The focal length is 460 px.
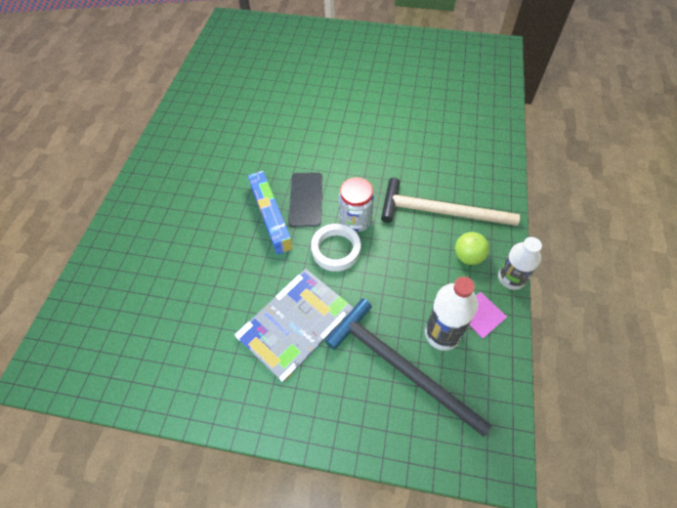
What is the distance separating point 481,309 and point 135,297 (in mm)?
688

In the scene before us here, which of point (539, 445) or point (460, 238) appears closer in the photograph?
point (460, 238)

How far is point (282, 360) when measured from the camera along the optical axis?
2.796 ft

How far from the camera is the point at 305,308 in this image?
2.967 ft

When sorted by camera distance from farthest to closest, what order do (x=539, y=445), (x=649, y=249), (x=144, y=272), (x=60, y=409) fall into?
(x=649, y=249) → (x=539, y=445) → (x=144, y=272) → (x=60, y=409)

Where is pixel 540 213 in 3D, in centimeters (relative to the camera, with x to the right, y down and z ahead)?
(91.7, -18.3, 207.8)

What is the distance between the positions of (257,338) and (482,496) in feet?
1.516

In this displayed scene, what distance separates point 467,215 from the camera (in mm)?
1000

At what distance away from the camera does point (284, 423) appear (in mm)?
808

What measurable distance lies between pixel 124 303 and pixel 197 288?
14.5cm

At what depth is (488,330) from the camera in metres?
0.880

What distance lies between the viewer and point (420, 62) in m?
1.293

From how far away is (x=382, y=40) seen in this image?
1347 millimetres

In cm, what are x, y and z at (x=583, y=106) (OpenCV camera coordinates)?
(130.5, -78.2, 242.1)

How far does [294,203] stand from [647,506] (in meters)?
1.494

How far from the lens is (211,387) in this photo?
0.843 metres

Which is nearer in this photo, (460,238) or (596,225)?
(460,238)
